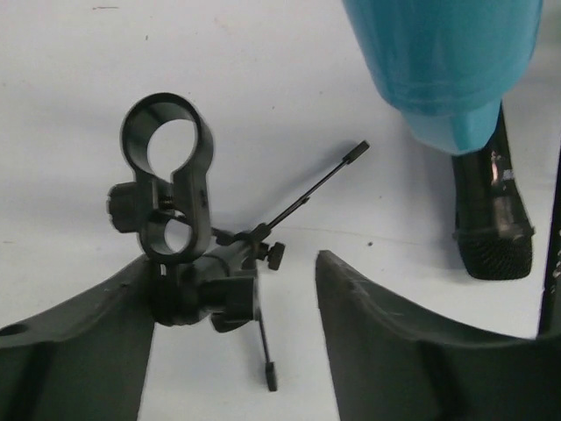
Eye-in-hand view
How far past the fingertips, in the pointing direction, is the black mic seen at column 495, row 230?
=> 7 centimeters forward.
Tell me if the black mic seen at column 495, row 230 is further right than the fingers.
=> yes
